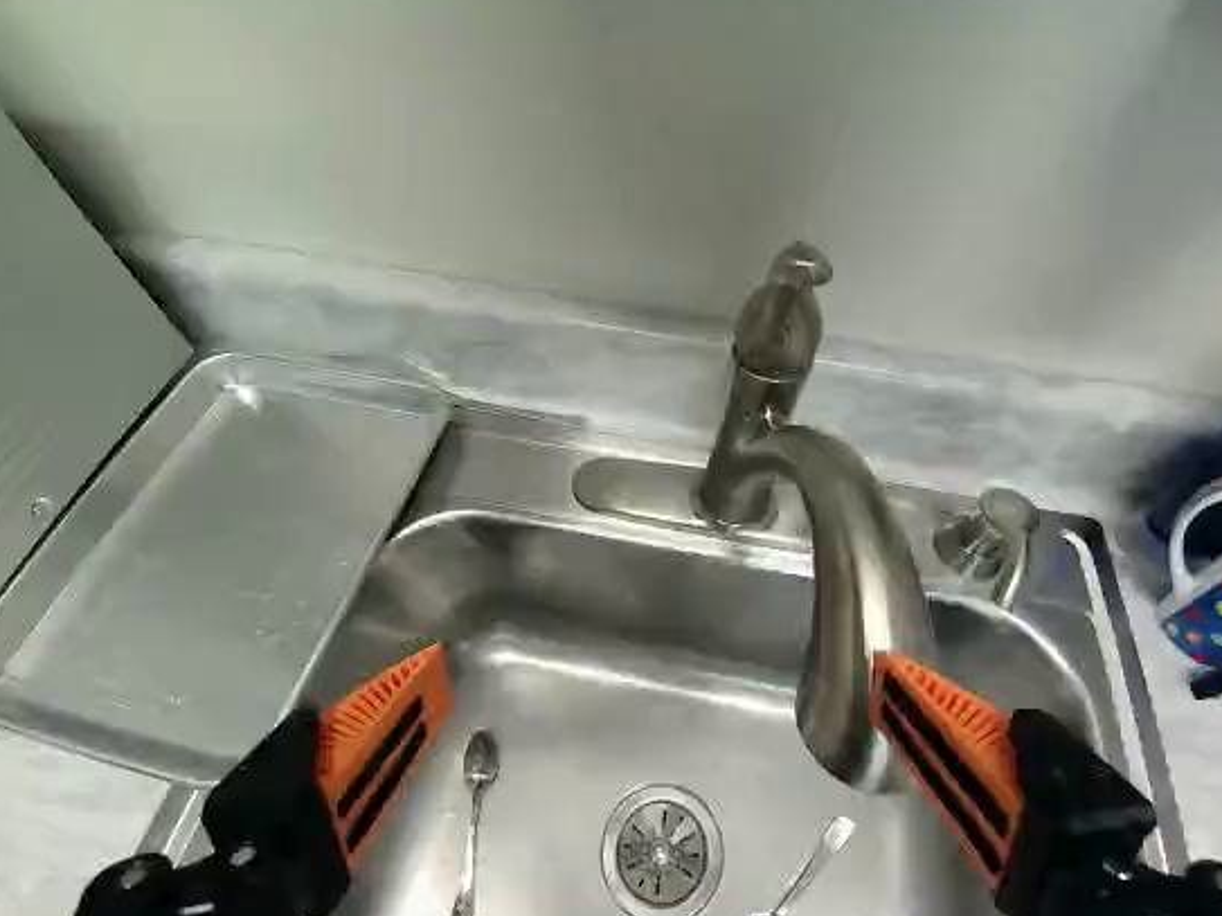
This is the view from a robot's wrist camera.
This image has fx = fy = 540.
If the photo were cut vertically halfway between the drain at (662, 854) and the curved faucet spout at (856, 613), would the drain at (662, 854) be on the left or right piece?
left
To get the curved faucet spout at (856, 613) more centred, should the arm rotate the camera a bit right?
yes
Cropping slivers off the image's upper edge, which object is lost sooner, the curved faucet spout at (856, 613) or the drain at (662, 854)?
the curved faucet spout
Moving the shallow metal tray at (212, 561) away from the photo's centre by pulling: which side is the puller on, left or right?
left
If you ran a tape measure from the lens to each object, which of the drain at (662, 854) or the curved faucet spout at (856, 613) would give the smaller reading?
the curved faucet spout
